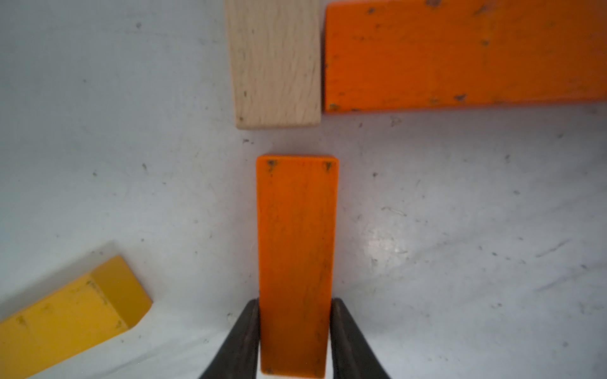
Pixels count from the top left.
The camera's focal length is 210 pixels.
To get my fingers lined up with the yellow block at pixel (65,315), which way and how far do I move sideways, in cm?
9.8 cm to the left.
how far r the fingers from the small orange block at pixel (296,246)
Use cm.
Approximately 3.6 cm.
